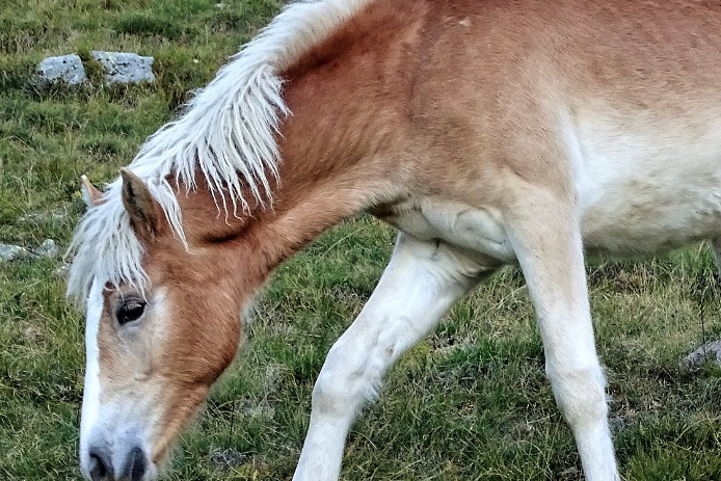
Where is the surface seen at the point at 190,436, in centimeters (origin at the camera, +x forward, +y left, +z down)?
(561, 80, 92)

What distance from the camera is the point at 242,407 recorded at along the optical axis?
594cm

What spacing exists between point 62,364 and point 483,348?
2223 millimetres

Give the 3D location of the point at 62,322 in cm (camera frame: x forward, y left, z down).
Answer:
(646, 160, 44)

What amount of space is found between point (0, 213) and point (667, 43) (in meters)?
4.86

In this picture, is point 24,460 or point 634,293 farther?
point 634,293

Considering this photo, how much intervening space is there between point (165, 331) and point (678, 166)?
220cm

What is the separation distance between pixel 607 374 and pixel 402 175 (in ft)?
7.22

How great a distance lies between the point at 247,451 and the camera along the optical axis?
5572mm

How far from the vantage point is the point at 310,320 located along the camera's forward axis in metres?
6.91

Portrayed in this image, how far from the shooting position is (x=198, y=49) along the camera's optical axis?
461 inches

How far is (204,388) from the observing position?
4520 millimetres

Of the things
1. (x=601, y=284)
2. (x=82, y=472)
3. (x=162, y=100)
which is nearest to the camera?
(x=82, y=472)

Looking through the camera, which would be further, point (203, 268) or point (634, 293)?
point (634, 293)

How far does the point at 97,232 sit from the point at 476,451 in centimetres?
210

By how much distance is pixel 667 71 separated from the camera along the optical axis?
16.5 feet

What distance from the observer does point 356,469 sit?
5.36 metres

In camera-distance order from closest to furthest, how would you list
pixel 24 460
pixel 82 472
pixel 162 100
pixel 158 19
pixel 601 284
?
pixel 82 472 → pixel 24 460 → pixel 601 284 → pixel 162 100 → pixel 158 19

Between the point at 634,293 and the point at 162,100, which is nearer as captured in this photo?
the point at 634,293

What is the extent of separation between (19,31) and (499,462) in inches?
341

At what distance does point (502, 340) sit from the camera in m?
6.59

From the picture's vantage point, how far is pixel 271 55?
486 cm

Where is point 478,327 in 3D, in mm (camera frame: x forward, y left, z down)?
(6881, -680, 504)
